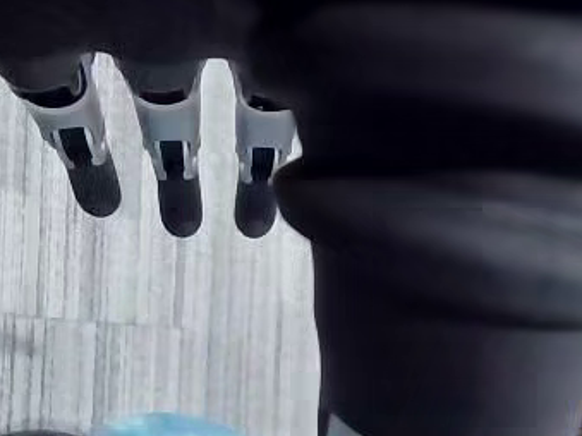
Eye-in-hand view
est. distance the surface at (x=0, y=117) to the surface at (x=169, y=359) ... 26.2 centimetres
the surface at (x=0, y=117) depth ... 45.3 centimetres
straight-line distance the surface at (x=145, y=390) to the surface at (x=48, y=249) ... 15.9 centimetres
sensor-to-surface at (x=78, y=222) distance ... 47.5 centimetres
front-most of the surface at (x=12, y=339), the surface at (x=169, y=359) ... the surface at (x=12, y=339)
